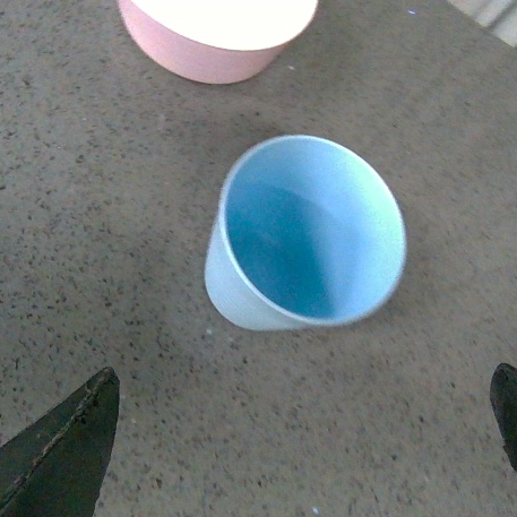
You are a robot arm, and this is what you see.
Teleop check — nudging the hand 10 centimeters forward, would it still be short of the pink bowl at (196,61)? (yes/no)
yes
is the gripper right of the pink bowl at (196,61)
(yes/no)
yes
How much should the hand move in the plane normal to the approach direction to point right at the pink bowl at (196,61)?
left: 4.7 centimeters, up: 4.9 centimeters
